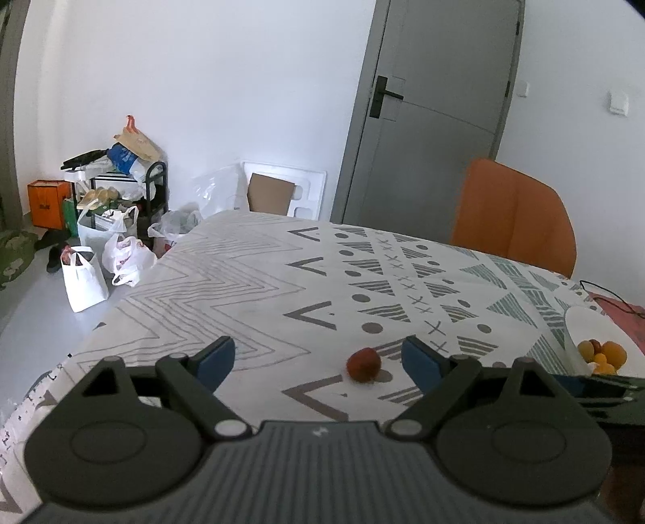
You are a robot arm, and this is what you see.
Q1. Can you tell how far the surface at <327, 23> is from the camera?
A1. Approx. 117.3 cm

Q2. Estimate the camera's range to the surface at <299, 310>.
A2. Approx. 26.6 cm

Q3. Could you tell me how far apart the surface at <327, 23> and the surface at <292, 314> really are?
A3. Approx. 160.3 cm

